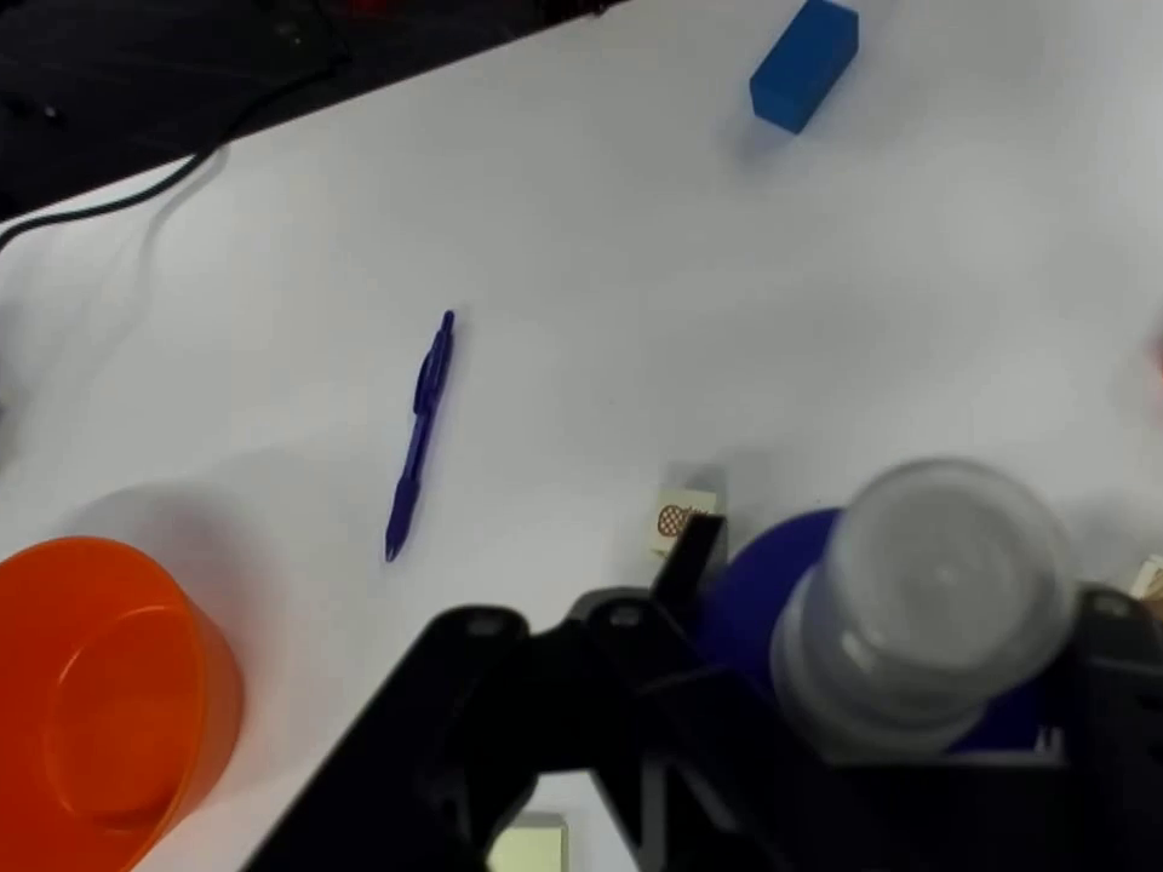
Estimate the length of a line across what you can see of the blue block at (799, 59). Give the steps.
Real size ≈ 3.7 cm
Endpoints: (776, 43), (834, 83)
Apparent size = √((834 - 776)² + (83 - 43)²) = 70 px
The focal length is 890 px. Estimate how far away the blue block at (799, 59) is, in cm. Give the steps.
Depth = focal length × real size / apparent size = 890 × 3.7 / 70 = 47.0 cm
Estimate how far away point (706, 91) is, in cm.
51.0
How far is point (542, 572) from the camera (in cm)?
45.7
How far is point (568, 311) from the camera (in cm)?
49.5
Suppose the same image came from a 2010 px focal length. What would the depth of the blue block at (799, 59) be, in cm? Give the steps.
Depth = focal length × real size / apparent size = 2010 × 3.7 / 70 = 106.2 cm
